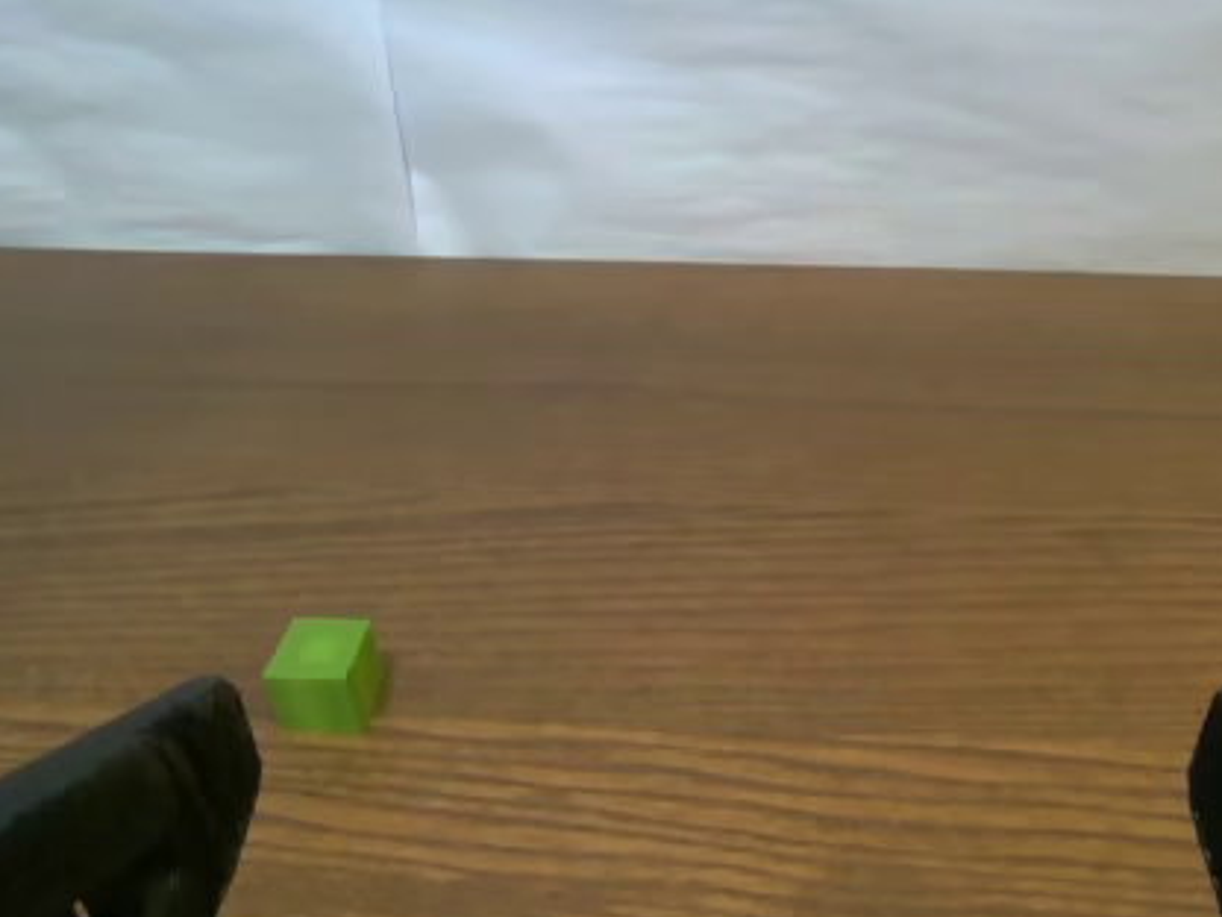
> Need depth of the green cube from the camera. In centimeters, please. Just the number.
29.7
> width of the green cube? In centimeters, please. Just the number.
3.6
